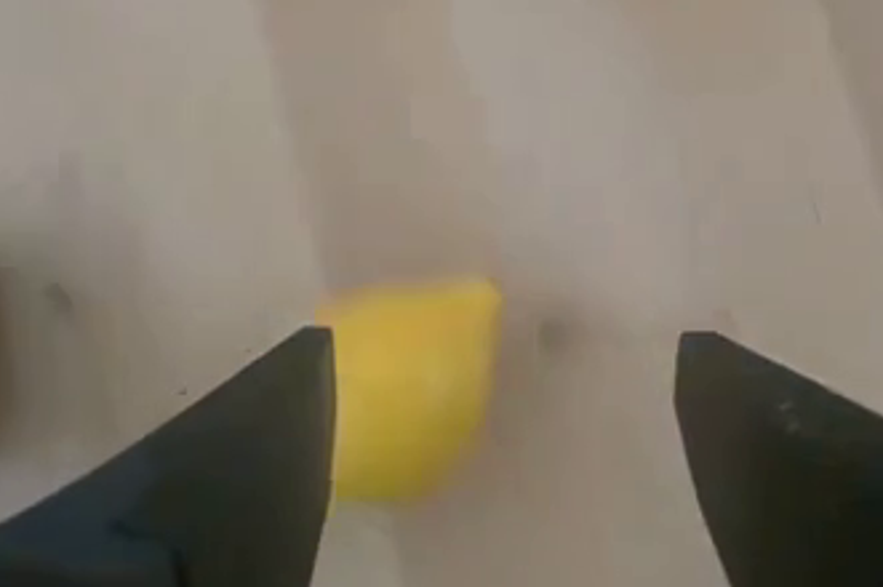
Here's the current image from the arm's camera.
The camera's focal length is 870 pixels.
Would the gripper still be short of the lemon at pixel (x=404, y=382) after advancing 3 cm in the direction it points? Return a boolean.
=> True
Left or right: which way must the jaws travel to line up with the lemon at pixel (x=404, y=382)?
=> Left.
